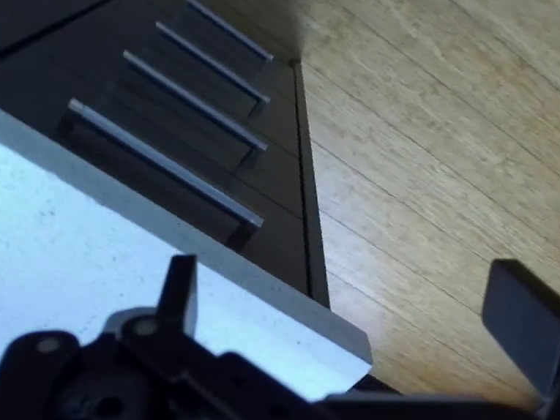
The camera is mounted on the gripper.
Which is closer to where the photo was taken from, pixel [528, 340] or pixel [367, 252]?
pixel [528, 340]
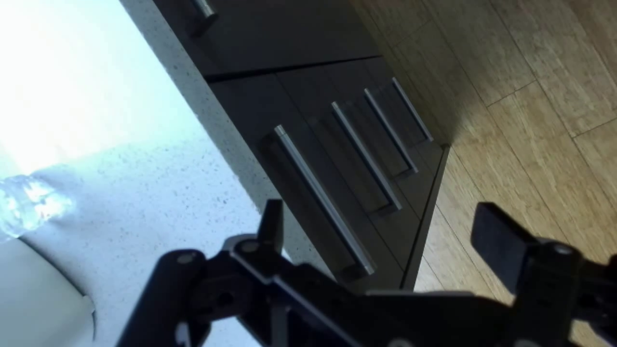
Which is closer to where the photo was taken from, pixel [409, 40] or pixel [237, 260]?
pixel [237, 260]
